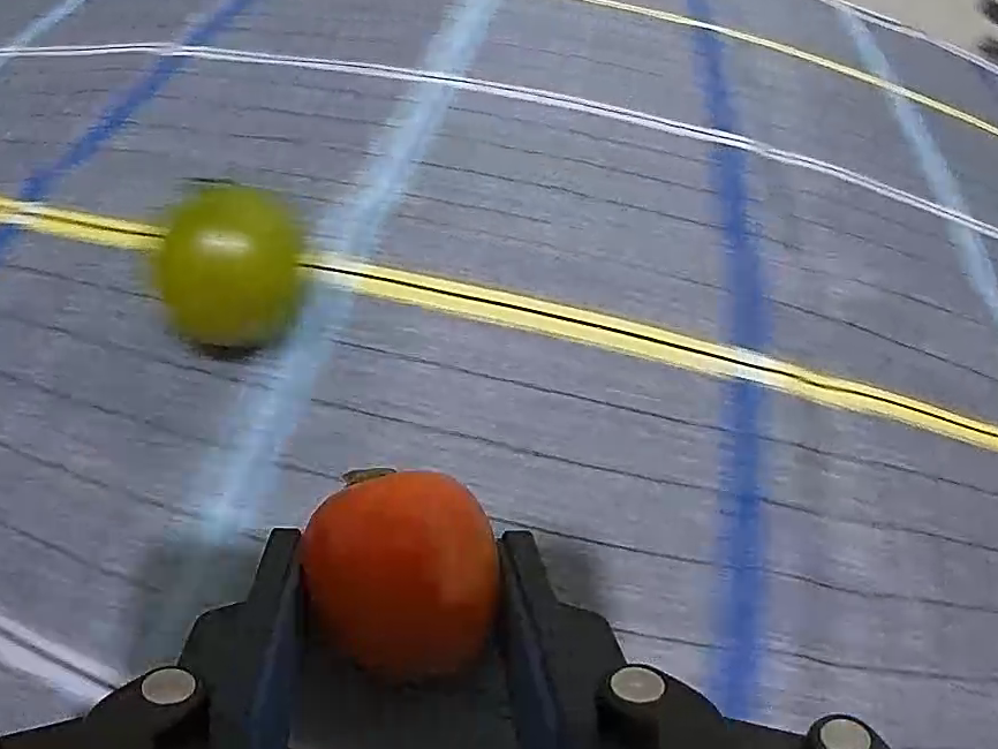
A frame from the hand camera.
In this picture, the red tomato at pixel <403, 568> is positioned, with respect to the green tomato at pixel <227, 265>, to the right.
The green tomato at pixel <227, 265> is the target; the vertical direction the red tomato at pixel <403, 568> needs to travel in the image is up.
